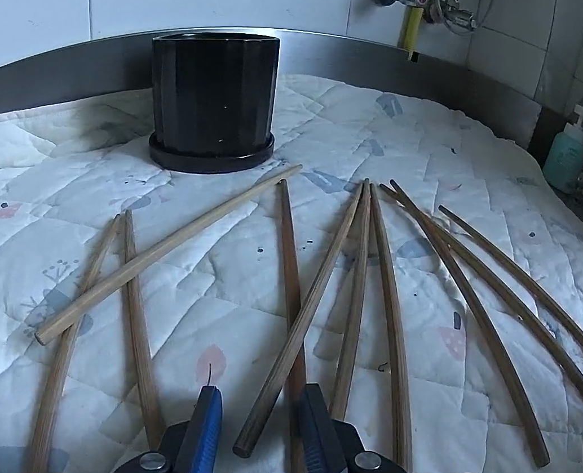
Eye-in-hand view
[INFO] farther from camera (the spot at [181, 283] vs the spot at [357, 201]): the spot at [357, 201]
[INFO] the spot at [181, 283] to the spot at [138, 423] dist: 0.08 m
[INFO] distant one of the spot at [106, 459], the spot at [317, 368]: the spot at [317, 368]
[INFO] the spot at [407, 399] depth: 0.13 m
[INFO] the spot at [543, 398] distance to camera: 0.14 m
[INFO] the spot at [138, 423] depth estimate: 0.11 m
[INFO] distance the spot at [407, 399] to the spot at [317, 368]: 0.04 m
